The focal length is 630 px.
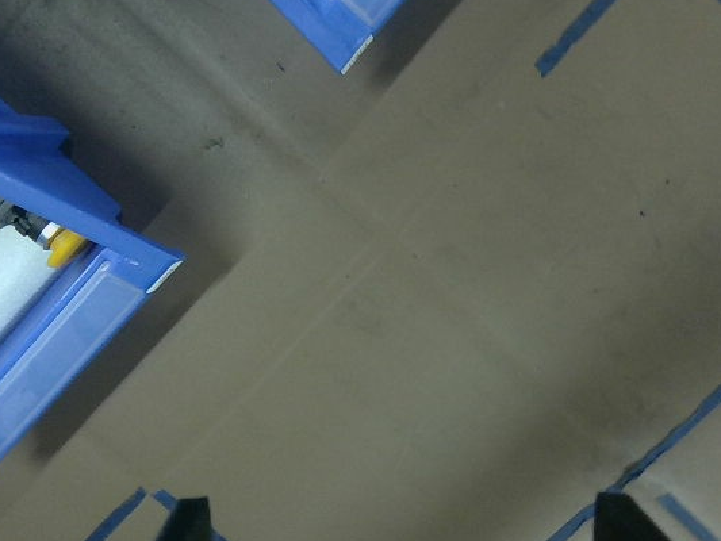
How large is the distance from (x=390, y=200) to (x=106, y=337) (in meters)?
0.189

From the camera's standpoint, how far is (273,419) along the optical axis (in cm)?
42.6

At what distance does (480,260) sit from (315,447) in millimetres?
170

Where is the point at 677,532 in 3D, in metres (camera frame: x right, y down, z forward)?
(0.227, 0.188, 0.444)

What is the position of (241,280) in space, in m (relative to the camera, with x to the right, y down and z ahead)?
(-0.078, 0.007, 0.407)

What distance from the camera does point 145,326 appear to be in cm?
41.2

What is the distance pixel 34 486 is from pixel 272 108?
310mm

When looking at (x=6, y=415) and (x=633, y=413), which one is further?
(x=633, y=413)

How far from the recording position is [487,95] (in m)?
0.386

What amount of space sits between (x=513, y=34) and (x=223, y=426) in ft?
1.030

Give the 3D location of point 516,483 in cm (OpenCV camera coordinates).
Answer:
(10.9, 14.9, 43.6)

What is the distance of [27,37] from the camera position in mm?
377

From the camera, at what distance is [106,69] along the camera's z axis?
15.01 inches

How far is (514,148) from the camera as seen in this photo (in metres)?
0.392

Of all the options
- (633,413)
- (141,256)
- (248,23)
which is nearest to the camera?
(141,256)

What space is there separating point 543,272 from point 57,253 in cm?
29.3

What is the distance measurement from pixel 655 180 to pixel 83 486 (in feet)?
1.428

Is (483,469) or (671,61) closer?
(671,61)

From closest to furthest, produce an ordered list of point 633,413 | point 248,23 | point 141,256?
1. point 141,256
2. point 248,23
3. point 633,413

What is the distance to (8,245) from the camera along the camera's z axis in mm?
381

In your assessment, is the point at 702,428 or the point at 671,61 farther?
the point at 702,428

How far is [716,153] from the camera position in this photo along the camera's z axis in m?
0.394

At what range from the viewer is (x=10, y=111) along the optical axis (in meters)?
0.343
